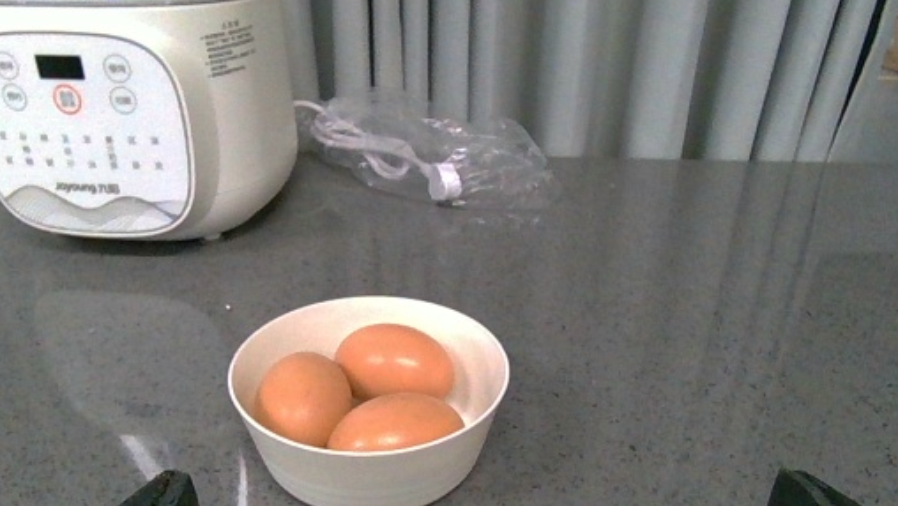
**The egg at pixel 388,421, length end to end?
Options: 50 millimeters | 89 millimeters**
50 millimeters

